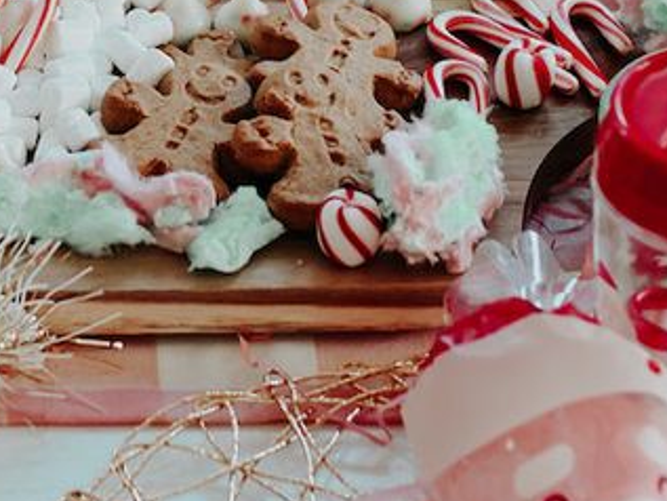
the gingerbread man cookie at <318, 104> distance to camera - 5.5 feet
